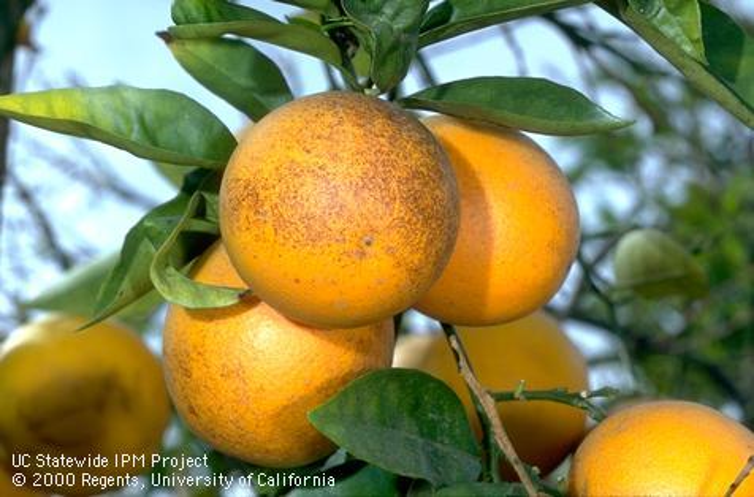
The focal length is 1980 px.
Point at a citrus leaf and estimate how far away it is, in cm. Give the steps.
Position in the image: (517, 105)
Endpoints: (401, 98), (631, 122)
Apparent span = sqrt((631 - 401)**2 + (122 - 98)**2) = 231 px
Actual span ~ 7.8 cm
Distance from the camera = focal length * actual span / apparent span = 1980 * 7.8 / 231 = 66.9 cm
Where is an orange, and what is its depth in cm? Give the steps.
Position in the image: (338, 209)
Endpoints: (220, 190), (455, 231)
Apparent span = sqrt((455 - 220)**2 + (231 - 190)**2) = 239 px
Actual span ~ 7.3 cm
Distance from the camera = focal length * actual span / apparent span = 1980 * 7.3 / 239 = 60.5 cm
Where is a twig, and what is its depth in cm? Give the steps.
Position in the image: (561, 398)
Endpoints: (493, 393), (616, 394)
Apparent span = sqrt((616 - 493)**2 + (394 - 393)**2) = 123 px
Actual span ~ 4.3 cm
Distance from the camera = focal length * actual span / apparent span = 1980 * 4.3 / 123 = 69.2 cm
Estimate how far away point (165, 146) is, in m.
0.664
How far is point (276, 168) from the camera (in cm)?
61.1
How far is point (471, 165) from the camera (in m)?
0.672
